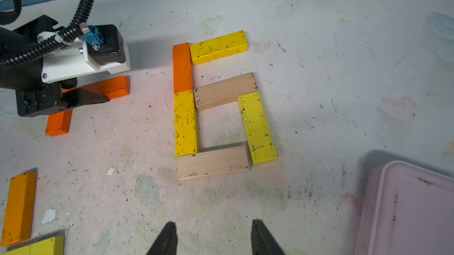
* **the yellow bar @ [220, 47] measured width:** 32 mm
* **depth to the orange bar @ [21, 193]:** 264 mm
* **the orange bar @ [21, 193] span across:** 36 mm
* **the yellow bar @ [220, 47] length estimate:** 90 mm
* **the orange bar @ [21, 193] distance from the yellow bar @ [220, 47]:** 354 mm
